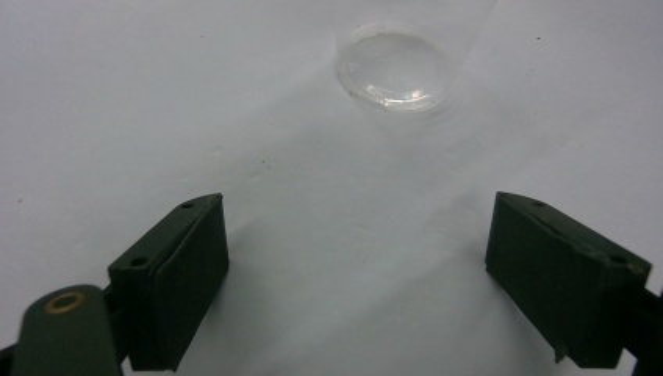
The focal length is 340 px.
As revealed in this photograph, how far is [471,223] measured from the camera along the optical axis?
106 mm

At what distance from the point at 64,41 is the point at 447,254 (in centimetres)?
17.9

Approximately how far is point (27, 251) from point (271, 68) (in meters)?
0.103

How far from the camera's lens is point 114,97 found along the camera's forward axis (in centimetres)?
13.2

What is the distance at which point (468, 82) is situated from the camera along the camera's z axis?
136mm

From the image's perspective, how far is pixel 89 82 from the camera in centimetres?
13.5

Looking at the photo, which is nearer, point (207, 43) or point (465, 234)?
point (465, 234)

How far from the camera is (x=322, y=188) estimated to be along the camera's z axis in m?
0.112

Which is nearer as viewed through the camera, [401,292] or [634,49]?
[401,292]

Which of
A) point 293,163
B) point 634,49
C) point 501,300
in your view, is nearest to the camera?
point 501,300

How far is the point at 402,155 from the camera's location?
0.118 meters

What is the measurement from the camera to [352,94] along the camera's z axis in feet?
0.430

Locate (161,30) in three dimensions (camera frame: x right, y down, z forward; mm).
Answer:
(-75, -70, 151)

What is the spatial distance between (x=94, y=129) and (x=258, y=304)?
9.1cm

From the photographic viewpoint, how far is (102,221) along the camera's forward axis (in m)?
0.107

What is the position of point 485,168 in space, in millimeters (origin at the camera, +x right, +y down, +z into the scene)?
(53, -6, 115)

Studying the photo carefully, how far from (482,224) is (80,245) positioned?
125 millimetres
